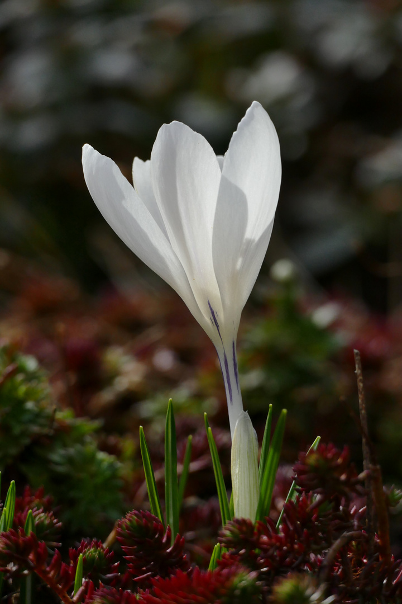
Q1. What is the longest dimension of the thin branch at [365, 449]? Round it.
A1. approximately 4 centimeters

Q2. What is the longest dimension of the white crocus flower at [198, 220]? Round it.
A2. approximately 6 centimeters

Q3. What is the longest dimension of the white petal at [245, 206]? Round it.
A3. approximately 4 centimeters

